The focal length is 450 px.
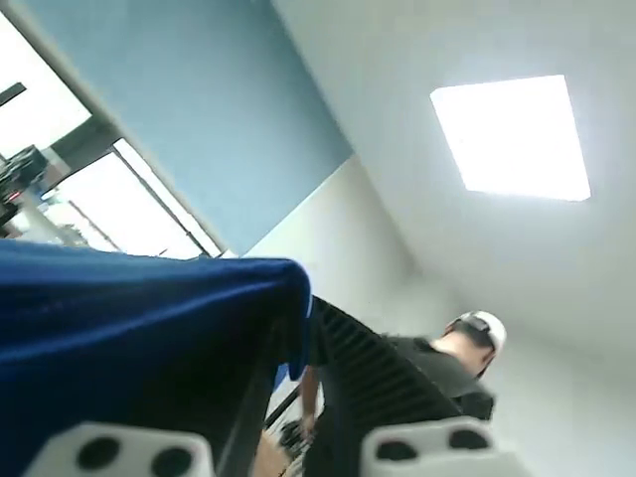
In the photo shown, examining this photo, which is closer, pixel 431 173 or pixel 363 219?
pixel 431 173

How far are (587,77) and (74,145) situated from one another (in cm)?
266.5

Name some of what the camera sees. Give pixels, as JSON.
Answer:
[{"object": "blue shirt", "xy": [128, 327]}]

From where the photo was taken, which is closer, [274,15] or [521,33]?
[521,33]

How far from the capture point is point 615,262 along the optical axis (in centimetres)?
233.5

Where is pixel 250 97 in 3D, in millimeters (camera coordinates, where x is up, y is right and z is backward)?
(782, -425, -2489)

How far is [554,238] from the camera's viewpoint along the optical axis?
2474 mm

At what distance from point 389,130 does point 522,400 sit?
204.3 centimetres

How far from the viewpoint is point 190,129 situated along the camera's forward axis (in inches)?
93.39

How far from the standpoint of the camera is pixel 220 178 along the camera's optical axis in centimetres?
251.8

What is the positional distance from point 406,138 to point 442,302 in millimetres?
1511

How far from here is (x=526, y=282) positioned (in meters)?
2.90

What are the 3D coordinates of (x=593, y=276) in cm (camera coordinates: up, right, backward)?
(-21.0, 147.8, -249.9)

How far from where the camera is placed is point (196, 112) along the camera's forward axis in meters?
2.36

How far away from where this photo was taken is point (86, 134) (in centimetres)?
267.7

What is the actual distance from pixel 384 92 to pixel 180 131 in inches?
43.60

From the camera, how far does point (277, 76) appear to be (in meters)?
2.54

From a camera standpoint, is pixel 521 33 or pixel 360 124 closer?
pixel 521 33
